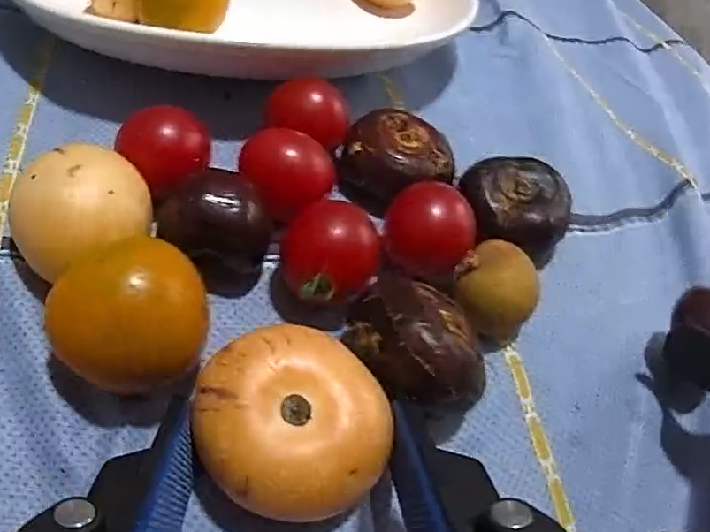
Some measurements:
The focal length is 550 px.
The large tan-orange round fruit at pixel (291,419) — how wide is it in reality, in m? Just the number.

0.040

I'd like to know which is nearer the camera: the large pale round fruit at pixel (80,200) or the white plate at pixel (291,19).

large pale round fruit

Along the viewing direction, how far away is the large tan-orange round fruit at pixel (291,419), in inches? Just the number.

4.2

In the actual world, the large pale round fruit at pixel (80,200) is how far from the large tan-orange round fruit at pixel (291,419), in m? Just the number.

0.077

